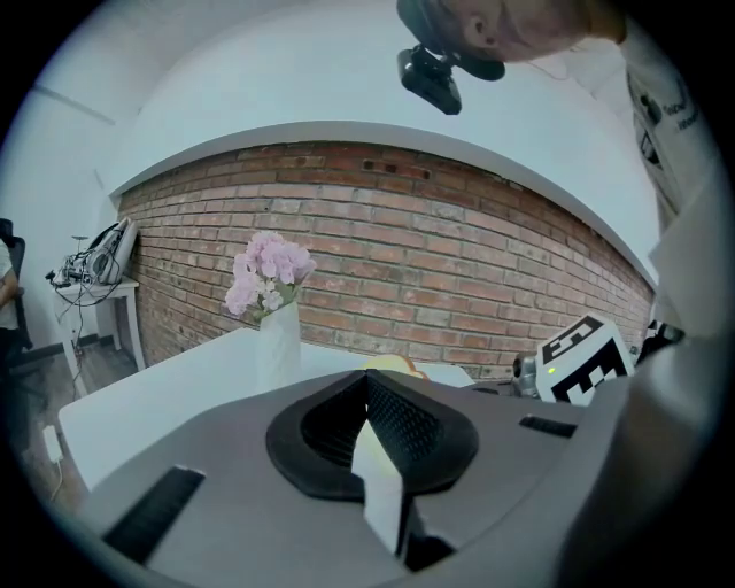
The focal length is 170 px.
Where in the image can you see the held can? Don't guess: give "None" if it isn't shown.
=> None
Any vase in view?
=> yes
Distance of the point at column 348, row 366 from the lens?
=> 466 millimeters
